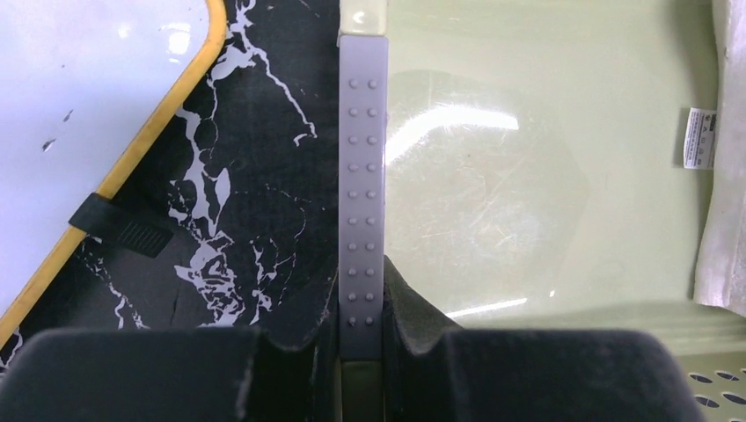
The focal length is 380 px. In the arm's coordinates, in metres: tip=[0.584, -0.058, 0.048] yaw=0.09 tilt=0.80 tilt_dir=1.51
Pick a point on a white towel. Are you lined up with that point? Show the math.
White towel: pixel (721, 263)
Spot straight below the gripper: (353, 250)
Gap right in the image ≈ 0.183 m
Gap up in the image ≈ -0.009 m
Image right, in the arm's axes = (cos(yaw), sin(yaw)) = (cos(0.09), sin(0.09)) = (0.996, 0.090)
Image up, in the arm's axes = (-sin(yaw), cos(yaw)) = (-0.090, 0.996)
Move = gap right × image right + gap up × image up = 0.183 × (0.996, 0.090) + (-0.009) × (-0.090, 0.996) = (0.183, 0.008) m
Goal = tip + move = (0.584, -0.058) + (0.183, 0.008) = (0.767, -0.050) m
Length of the move = √(0.183² + 0.008²) = 0.183 m
Lined up (within 0.02 m)? 0.183 ≥ 0.02, so no
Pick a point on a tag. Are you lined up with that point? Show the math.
Tag: pixel (700, 145)
Spot straight below the gripper: (353, 250)
Gap right in the image ≈ 0.173 m
Gap up in the image ≈ 0.049 m
Image right, in the arm's axes = (cos(yaw), sin(yaw)) = (cos(0.09), sin(0.09)) = (0.996, 0.090)
Image up, in the arm's axes = (-sin(yaw), cos(yaw)) = (-0.090, 0.996)
Move = gap right × image right + gap up × image up = 0.173 × (0.996, 0.090) + 0.049 × (-0.090, 0.996) = (0.168, 0.064) m
Goal = tip + move = (0.584, -0.058) + (0.168, 0.064) = (0.752, 0.006) m
Length of the move = √(0.168² + 0.064²) = 0.180 m
Lined up (within 0.02 m)? 0.180 ≥ 0.02, so no
